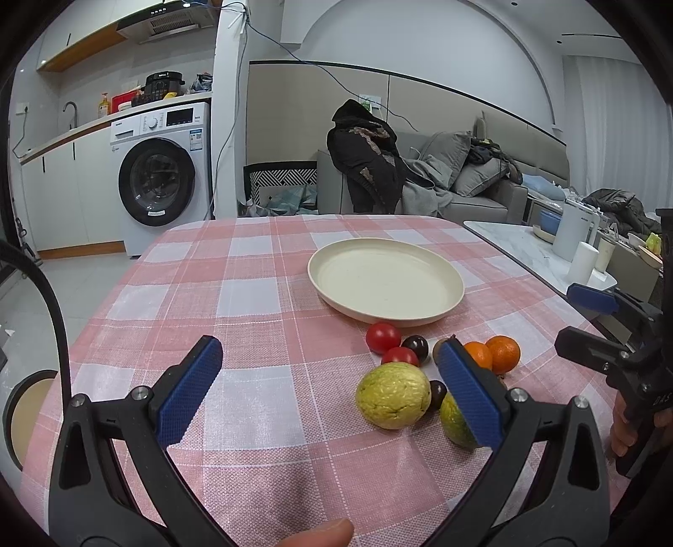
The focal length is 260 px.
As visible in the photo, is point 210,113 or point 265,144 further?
point 265,144

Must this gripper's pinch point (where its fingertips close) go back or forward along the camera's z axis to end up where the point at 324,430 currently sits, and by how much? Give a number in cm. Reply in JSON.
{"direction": "forward", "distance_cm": 4.4}

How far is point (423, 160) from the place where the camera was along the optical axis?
161.3cm

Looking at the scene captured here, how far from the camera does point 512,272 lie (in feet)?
1.408

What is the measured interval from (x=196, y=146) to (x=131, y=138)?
46.0 centimetres

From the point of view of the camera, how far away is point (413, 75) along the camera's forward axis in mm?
1679

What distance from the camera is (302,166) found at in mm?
1905

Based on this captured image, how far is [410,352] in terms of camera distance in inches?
8.80

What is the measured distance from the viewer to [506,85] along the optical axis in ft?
5.844

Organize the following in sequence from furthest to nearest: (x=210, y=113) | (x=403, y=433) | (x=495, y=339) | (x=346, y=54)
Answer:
(x=346, y=54), (x=210, y=113), (x=495, y=339), (x=403, y=433)

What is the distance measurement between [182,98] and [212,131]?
0.304 metres

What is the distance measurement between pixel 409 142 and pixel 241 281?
192.7 centimetres

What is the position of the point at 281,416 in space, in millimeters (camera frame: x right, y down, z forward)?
(-40, 123, 184)

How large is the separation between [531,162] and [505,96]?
0.800 meters

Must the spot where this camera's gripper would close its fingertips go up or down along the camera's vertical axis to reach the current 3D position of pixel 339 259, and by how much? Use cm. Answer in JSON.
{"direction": "up", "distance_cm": 4.6}

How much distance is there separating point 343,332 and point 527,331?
261 millimetres

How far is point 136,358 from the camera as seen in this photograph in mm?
211

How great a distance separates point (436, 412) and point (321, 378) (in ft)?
0.359

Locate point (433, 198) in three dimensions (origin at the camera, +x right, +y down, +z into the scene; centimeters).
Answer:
(56.6, -36.6, 130.4)

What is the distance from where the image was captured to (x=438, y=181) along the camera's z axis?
54.79 inches

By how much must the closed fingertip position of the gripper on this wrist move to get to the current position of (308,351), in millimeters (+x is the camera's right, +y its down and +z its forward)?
(-21, 52, 123)

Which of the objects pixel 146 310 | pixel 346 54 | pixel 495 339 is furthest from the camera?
pixel 346 54

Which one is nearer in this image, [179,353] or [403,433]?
[403,433]

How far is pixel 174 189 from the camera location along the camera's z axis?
137.7cm

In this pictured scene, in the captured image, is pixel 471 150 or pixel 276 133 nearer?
pixel 471 150

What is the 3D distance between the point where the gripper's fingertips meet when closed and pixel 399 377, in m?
0.074

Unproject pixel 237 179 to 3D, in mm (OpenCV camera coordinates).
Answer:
(-597, -566, 1550)
